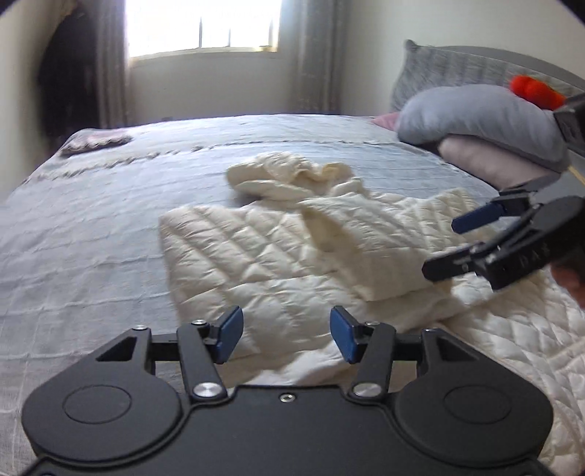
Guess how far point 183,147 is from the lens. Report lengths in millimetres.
783 mm
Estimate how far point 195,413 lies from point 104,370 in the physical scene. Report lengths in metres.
0.032 m
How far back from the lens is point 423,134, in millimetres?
966 mm
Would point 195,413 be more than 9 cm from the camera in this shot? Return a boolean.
False
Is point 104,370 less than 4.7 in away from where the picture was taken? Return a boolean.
True
